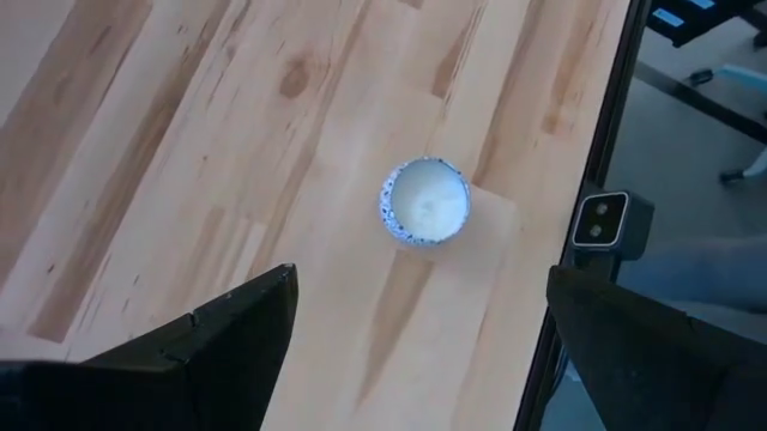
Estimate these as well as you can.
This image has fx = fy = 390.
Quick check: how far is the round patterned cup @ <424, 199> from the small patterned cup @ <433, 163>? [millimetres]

About 26 millimetres.

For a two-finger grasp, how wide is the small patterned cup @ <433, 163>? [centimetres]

About 7 centimetres.

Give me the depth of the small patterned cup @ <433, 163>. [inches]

About 11 inches.

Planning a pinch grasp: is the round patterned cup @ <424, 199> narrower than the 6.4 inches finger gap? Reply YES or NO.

YES.

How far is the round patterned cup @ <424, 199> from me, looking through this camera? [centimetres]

About 28 centimetres.

